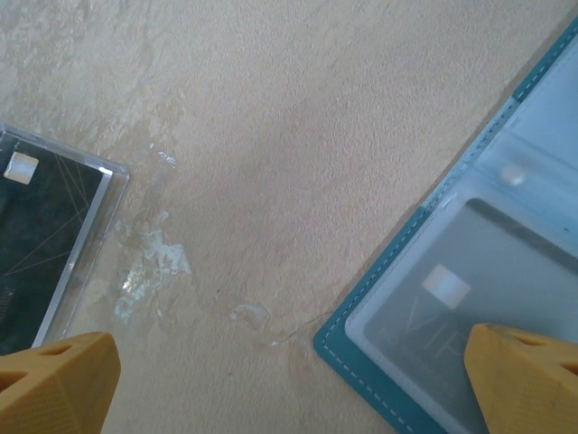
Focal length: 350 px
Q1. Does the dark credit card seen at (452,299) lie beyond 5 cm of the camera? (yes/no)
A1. yes

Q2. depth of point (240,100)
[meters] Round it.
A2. 0.15

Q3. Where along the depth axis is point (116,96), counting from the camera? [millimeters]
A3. 175

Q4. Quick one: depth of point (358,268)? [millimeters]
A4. 119

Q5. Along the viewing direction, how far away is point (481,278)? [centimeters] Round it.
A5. 10

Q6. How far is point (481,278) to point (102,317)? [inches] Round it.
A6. 6

